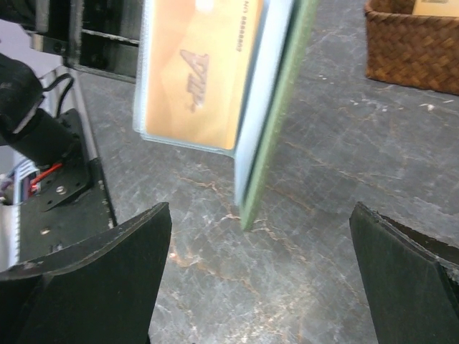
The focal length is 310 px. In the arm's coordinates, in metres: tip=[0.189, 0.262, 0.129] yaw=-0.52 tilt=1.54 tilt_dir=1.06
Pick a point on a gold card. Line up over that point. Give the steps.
Gold card: pixel (203, 30)
Going straight down, the gripper lands at: (260, 207)
Error right in the image ≈ -0.017 m
Error up in the image ≈ 0.081 m
Image right, in the arm's axes = (cos(yaw), sin(yaw)) = (cos(-0.52), sin(-0.52)) = (0.868, -0.497)
Image up, in the arm's axes = (-sin(yaw), cos(yaw)) = (0.497, 0.868)
Move = error right · image right + error up · image up = -0.017 · (0.868, -0.497) + 0.081 · (0.497, 0.868) = (0.026, 0.079) m
Target = tip + move = (0.189, 0.262) + (0.026, 0.079) = (0.215, 0.341) m
Length of the move = √(0.026² + 0.079²) = 0.083 m
Already lined up (within 0.02 m)? 0.083 ≥ 0.02, so no
